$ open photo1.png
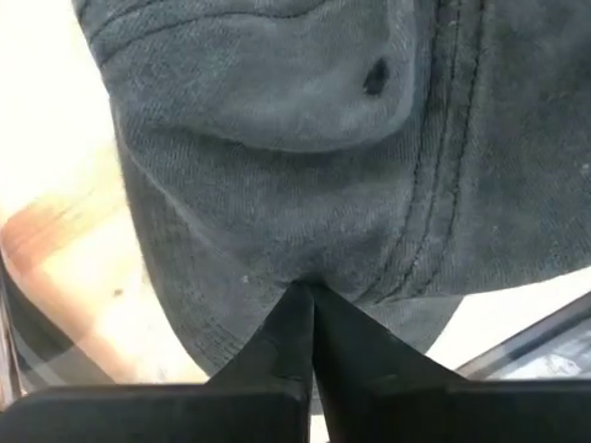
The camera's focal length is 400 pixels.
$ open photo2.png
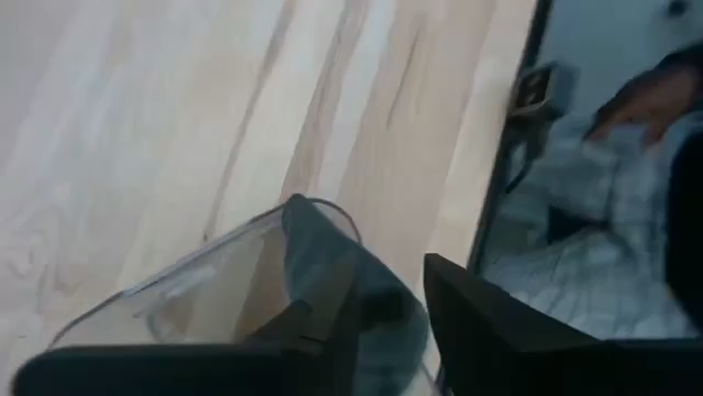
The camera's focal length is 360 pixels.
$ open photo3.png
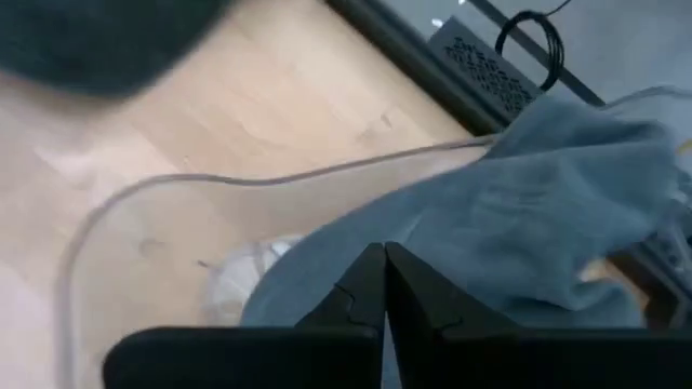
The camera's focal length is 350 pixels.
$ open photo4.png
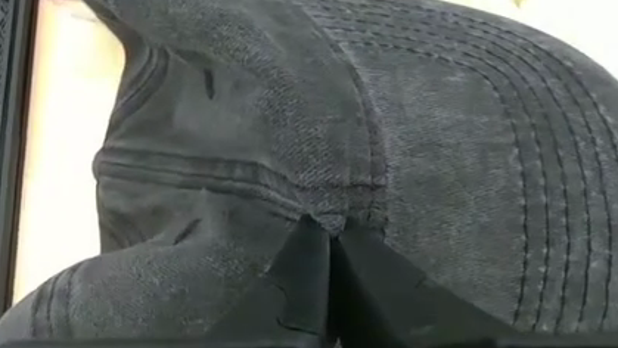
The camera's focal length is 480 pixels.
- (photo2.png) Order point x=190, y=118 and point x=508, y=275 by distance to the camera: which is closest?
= point x=190, y=118
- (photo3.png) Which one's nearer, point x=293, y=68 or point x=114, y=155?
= point x=114, y=155
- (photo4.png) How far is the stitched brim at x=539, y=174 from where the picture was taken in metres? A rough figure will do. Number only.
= 0.14
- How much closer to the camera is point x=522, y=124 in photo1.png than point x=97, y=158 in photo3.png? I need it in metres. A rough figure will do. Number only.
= 0.09
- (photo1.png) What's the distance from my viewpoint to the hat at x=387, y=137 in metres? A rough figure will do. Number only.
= 0.12
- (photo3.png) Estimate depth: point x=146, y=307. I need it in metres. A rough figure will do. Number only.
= 0.19
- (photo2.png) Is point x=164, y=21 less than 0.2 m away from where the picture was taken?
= Nope.
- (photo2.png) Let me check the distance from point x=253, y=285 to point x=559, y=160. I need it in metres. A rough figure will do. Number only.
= 0.63
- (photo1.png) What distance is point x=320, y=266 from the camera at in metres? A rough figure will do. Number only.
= 0.11
